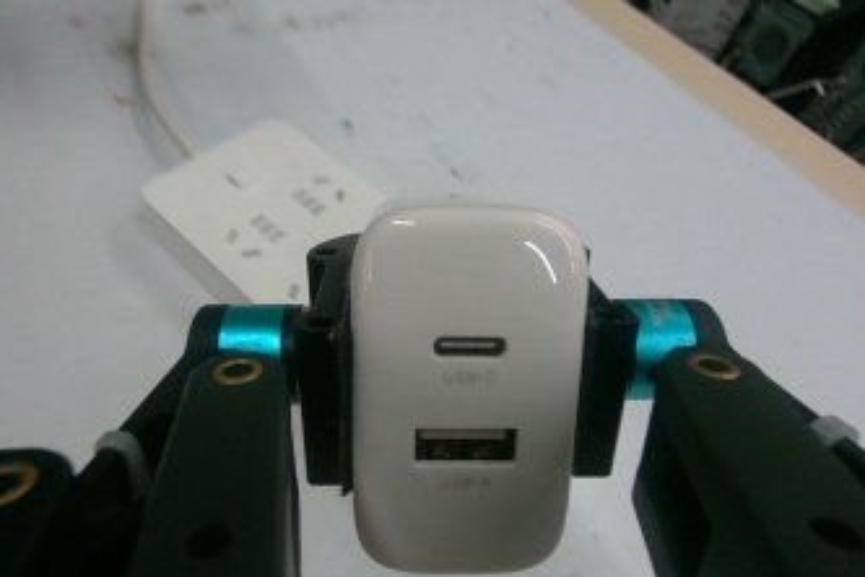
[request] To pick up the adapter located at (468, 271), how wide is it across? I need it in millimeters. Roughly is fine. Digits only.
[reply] 34
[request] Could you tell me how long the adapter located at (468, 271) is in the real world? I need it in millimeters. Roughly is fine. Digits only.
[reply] 58
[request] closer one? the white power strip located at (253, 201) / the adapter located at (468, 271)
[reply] adapter
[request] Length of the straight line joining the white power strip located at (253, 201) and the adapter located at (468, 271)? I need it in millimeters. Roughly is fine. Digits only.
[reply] 207
